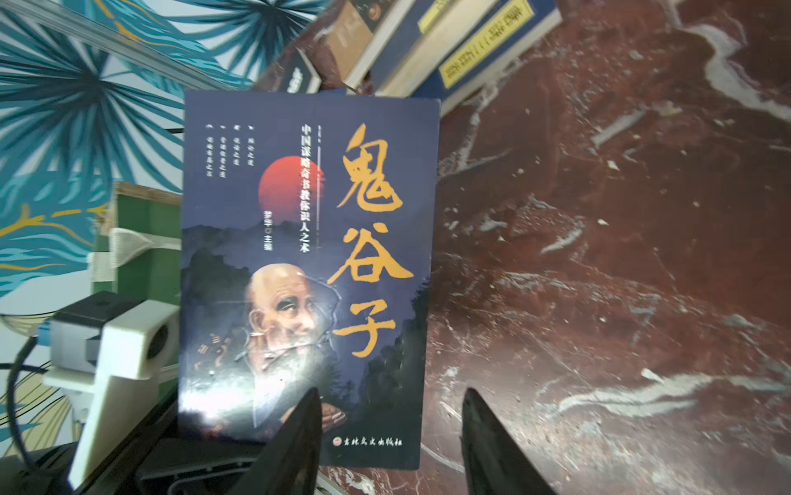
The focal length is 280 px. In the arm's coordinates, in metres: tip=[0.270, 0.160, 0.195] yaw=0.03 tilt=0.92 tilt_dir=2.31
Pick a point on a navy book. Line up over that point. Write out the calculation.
Navy book: at (311, 172)
Where the gripper would land: (532, 342)
Offset right in the image ~ -0.065 m
Offset up in the image ~ 0.098 m
Image right, in the arm's axes = (cos(yaw), sin(yaw)) = (cos(0.03), sin(0.03)) = (1.000, 0.030)
Image up, in the arm's axes = (-sin(yaw), cos(yaw)) = (-0.030, 1.000)
Move = offset right * image right + offset up * image up = -0.065 * (1.000, 0.030) + 0.098 * (-0.030, 1.000) = (-0.068, 0.096) m
New position = tip + move = (0.270, 0.160) + (-0.068, 0.096) = (0.202, 0.256) m
Length of the move = sqrt((-0.068)**2 + 0.096**2) = 0.118 m
Lined up before the move (within 0.02 m)? 0.118 >= 0.02, so no
